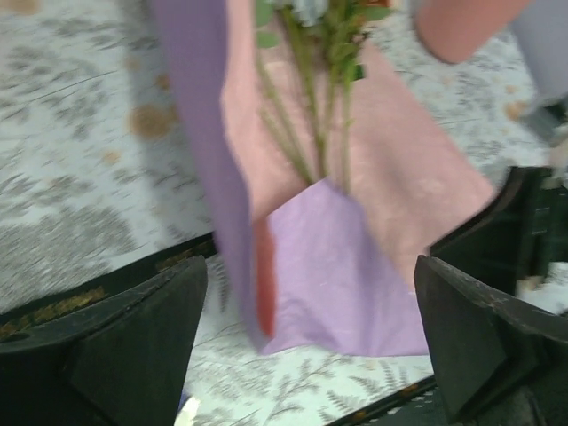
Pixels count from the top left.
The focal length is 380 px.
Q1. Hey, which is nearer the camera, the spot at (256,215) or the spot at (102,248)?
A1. spot at (102,248)

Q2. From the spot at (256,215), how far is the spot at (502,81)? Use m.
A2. 0.561

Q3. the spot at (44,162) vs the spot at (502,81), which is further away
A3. spot at (502,81)

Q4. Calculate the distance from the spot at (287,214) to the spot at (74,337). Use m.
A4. 0.301

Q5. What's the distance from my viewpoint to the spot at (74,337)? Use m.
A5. 0.073

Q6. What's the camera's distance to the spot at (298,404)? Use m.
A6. 0.367

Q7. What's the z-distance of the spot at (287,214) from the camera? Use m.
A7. 0.371

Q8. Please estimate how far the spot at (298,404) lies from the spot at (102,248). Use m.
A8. 0.233

